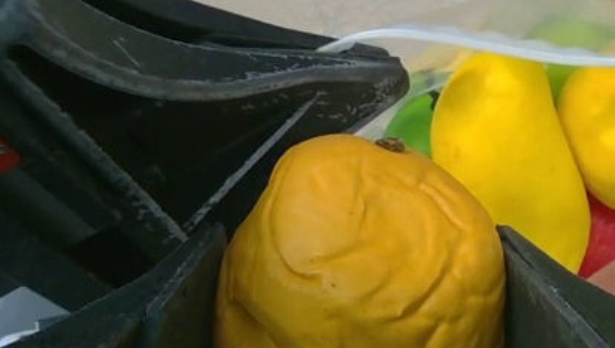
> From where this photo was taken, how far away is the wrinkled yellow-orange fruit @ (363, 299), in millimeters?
Estimated at 111 mm.
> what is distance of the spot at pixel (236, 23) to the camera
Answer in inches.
Maybe 6.6 in.
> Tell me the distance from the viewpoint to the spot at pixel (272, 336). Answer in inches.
Around 4.5 in.
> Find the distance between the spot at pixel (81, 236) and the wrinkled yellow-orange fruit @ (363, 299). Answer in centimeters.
About 6.0 cm apart.
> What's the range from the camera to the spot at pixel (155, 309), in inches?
Depth: 3.7 in.
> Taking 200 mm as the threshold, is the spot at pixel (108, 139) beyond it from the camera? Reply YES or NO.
NO
